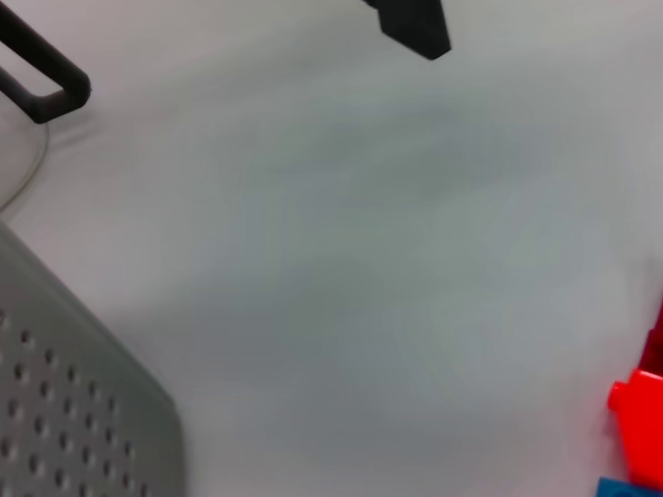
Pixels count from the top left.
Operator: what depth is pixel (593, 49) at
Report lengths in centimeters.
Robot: ~31.6 centimeters
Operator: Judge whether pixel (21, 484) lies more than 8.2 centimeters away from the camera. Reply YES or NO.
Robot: YES
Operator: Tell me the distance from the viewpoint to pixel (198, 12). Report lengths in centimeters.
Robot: ~45.5 centimeters
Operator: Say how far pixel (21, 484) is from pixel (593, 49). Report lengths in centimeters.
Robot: ~28.7 centimeters
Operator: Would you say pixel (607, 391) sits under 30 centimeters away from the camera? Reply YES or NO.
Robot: YES
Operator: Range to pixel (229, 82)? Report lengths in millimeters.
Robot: ~395 millimeters
